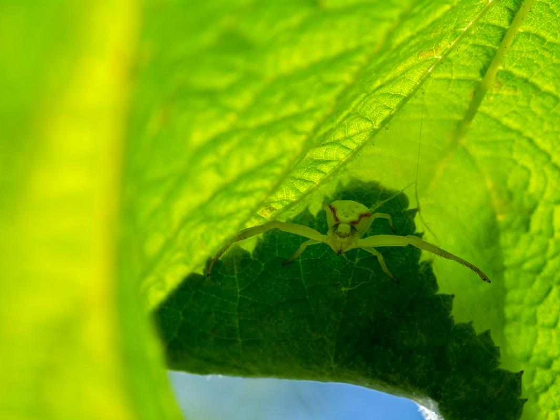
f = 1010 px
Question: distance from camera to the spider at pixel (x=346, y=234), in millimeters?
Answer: Along the camera's viewing axis, the spider at pixel (x=346, y=234) is 90 millimeters out.

